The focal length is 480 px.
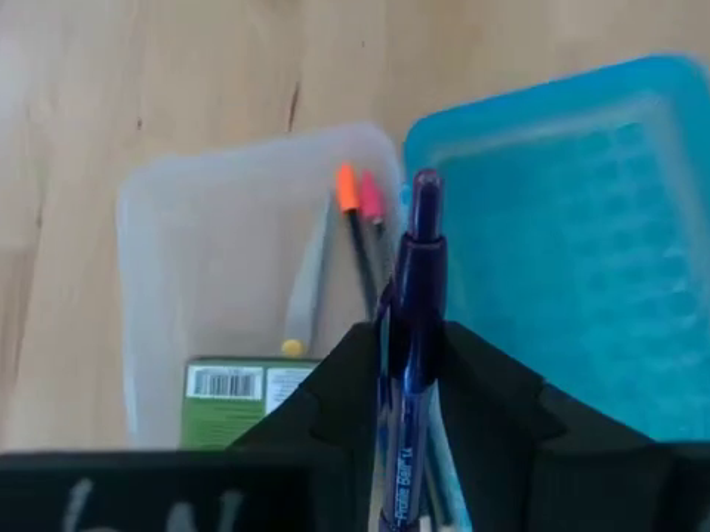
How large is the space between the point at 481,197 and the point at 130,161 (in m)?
0.193

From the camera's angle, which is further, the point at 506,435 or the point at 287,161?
the point at 287,161

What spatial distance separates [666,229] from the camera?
21.8 cm

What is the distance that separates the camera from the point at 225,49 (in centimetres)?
27.7

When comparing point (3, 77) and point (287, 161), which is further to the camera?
point (3, 77)

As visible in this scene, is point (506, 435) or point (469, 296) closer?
point (506, 435)

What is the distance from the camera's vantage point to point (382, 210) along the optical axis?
23.8 centimetres

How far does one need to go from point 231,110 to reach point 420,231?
21.4 centimetres

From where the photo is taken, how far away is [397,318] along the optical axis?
0.310 ft

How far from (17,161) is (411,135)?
0.226 m

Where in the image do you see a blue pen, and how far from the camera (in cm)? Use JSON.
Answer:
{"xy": [413, 319], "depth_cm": 9.3}

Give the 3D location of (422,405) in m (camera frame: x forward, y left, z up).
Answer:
(0.101, -0.014, -0.030)

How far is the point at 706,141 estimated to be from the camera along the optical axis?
205mm

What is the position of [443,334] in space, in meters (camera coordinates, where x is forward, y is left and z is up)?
(0.097, -0.018, -0.014)

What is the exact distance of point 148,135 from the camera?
0.270 m

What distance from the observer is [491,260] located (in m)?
0.233

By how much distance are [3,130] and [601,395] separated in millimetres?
352

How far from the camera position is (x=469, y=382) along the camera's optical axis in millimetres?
80
